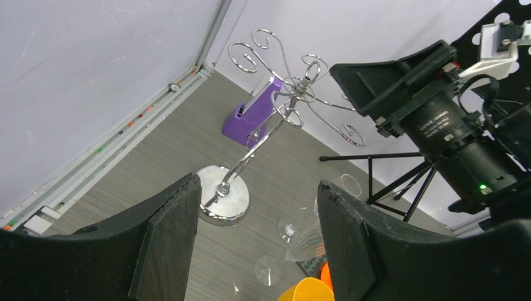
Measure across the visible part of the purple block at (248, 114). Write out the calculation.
Actual size ≈ 20.6 cm
Edges: (230, 138), (277, 78)
Size in the image = √((277 - 230)² + (138 - 78)²) = 76 px
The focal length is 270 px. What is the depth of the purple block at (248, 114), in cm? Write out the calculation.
Distance = focal length × actual size / size in the image = 270 × 20.6 / 76 = 73.2 cm
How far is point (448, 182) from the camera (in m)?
0.275
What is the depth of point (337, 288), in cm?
10.8
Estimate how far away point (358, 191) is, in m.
0.521
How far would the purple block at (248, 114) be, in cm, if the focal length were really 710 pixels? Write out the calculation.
Distance = focal length × actual size / size in the image = 710 × 20.6 / 76 = 192.4 cm
